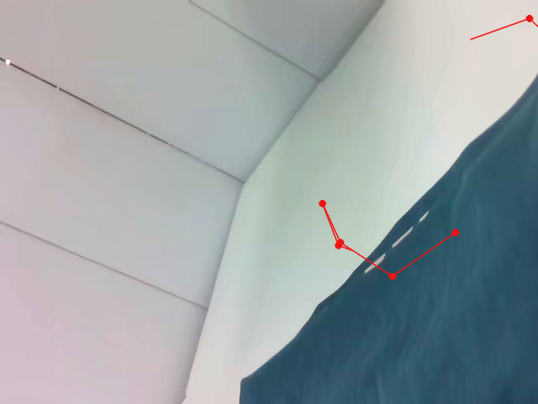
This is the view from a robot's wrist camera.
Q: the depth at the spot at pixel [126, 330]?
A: approx. 995 mm
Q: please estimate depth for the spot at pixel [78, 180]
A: approx. 1096 mm
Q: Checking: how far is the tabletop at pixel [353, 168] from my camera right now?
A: approx. 694 mm
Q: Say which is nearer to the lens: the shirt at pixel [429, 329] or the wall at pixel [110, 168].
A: the shirt
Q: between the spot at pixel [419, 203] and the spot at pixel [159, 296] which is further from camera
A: the spot at pixel [159, 296]
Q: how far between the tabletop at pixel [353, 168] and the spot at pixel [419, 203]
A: approx. 206 mm
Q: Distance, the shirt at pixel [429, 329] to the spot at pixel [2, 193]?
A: approx. 902 mm
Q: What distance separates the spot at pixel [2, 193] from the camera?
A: approx. 1008 mm
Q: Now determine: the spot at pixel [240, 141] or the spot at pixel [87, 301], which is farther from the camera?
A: the spot at pixel [240, 141]
